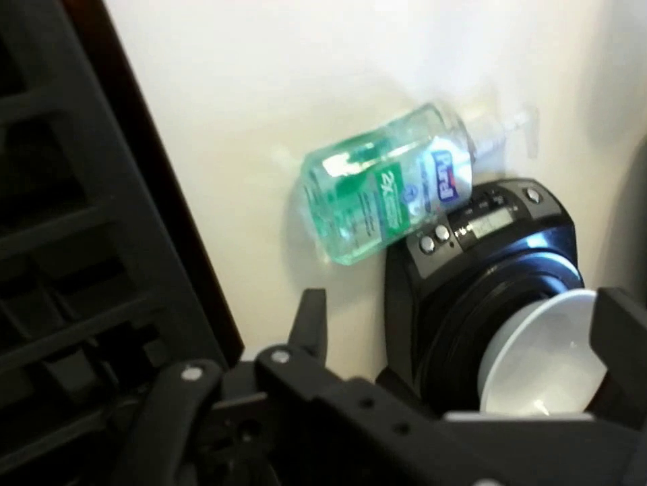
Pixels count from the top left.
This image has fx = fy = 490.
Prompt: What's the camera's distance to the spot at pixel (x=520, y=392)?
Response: Roughly 36.9 centimeters from the viewpoint.

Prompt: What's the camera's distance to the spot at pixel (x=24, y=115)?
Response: Roughly 21.1 centimeters from the viewpoint.

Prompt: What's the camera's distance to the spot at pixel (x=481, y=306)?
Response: Roughly 33.7 centimeters from the viewpoint.

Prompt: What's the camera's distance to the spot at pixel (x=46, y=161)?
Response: Roughly 24.7 centimeters from the viewpoint.

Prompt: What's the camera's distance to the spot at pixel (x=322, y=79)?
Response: Roughly 29.3 centimeters from the viewpoint.

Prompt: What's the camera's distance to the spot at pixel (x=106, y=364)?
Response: Roughly 28.9 centimeters from the viewpoint.

